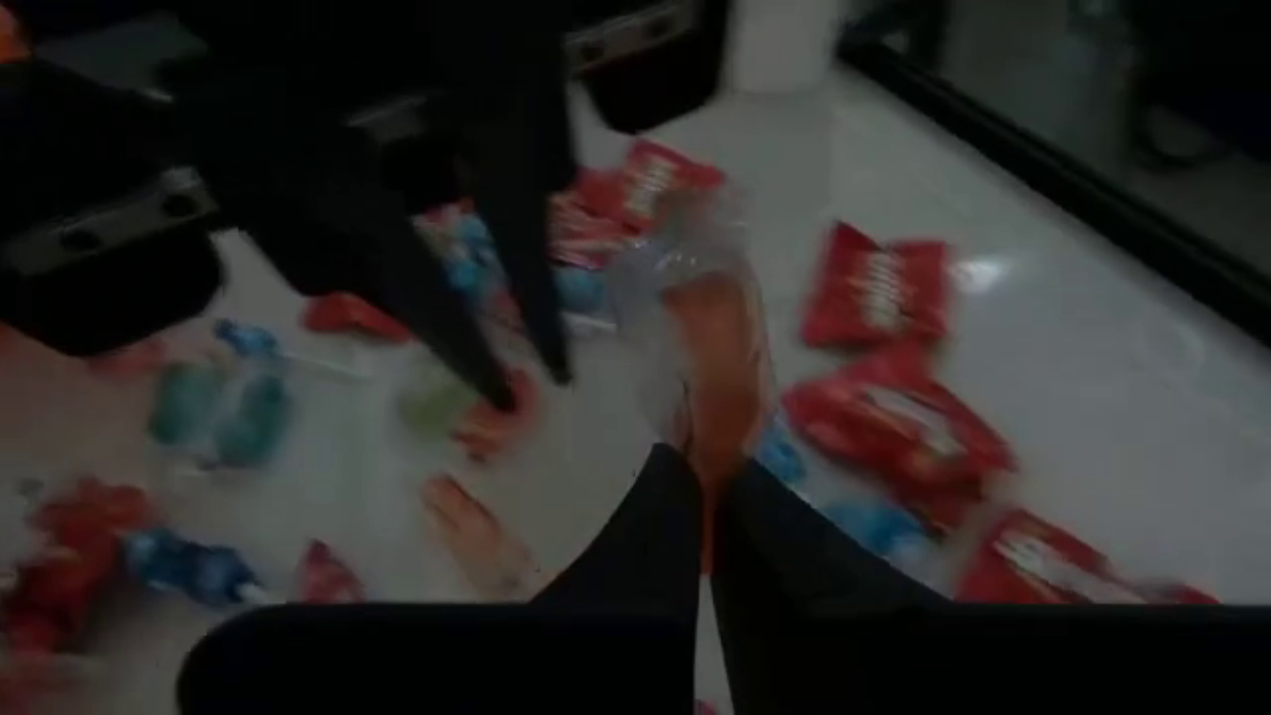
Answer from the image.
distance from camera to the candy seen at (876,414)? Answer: 27.3 centimetres.
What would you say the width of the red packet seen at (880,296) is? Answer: 6.5 centimetres.
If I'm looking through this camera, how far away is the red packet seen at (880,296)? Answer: 32.5 centimetres.
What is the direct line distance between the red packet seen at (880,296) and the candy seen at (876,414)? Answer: 7.9 centimetres.
